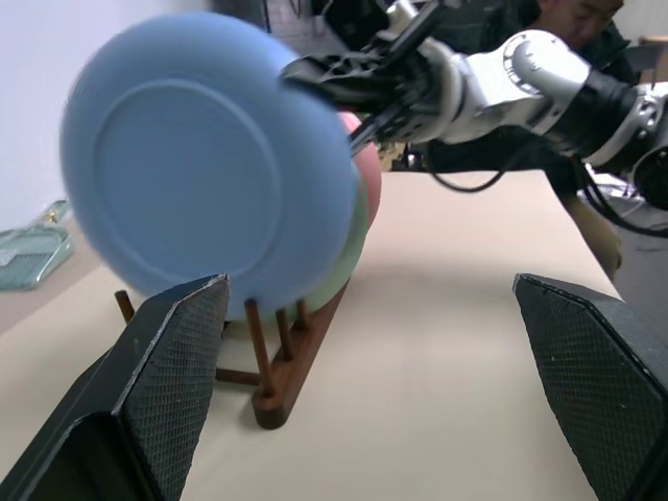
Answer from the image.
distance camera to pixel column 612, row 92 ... 299 millimeters
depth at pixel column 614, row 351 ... 65 millimeters
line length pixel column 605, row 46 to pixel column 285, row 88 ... 1036 millimeters
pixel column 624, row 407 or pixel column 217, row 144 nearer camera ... pixel column 624, row 407
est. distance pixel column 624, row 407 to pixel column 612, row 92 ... 319 millimeters
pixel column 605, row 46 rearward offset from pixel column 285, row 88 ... 718 millimeters
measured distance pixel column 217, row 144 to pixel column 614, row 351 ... 187 millimeters
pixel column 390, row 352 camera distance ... 322 millimeters
